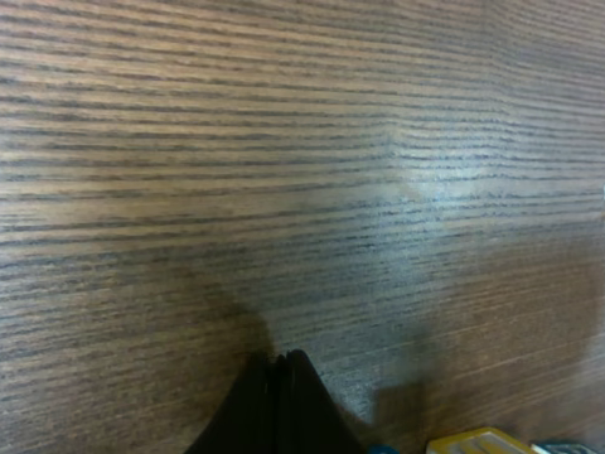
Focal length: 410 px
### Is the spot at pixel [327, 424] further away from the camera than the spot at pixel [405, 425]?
No.

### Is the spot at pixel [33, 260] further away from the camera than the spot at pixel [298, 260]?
No.

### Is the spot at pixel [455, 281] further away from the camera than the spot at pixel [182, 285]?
Yes.

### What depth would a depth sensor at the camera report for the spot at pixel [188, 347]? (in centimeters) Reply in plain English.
The camera is 8.9 centimetres from the spot at pixel [188, 347].

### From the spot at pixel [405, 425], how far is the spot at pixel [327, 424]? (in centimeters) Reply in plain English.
The distance is about 7.1 centimetres.

